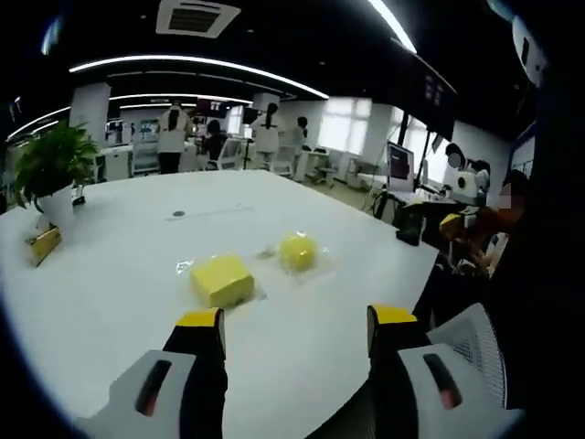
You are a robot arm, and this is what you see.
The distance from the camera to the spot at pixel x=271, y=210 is 2.2 ft.
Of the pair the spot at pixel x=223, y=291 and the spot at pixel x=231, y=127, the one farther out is the spot at pixel x=231, y=127.
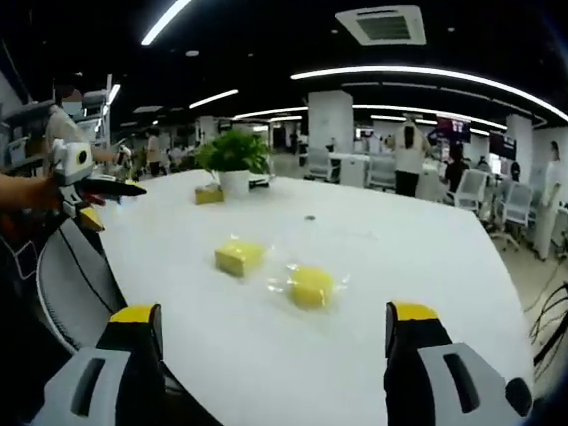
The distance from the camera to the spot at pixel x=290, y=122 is 17.5 ft.
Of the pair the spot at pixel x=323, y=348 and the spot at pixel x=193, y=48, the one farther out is the spot at pixel x=193, y=48.
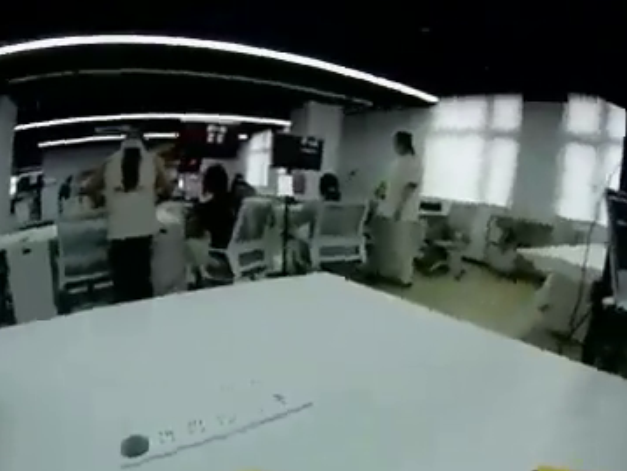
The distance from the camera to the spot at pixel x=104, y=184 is 7.5 ft.
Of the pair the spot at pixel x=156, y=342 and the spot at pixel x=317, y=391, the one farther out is the spot at pixel x=156, y=342.
